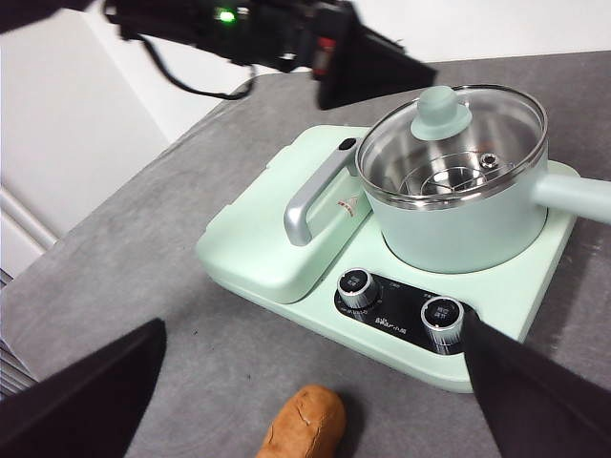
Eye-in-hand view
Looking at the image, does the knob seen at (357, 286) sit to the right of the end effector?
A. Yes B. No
A.
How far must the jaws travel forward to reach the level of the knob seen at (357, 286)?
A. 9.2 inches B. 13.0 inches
A.
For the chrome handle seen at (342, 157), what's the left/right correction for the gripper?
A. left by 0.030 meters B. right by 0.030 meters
B.
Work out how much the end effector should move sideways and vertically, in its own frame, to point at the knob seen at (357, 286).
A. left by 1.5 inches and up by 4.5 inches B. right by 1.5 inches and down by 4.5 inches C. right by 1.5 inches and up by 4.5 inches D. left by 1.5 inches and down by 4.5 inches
B.
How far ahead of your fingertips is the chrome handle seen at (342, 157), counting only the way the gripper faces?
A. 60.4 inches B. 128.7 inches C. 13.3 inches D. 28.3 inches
C.
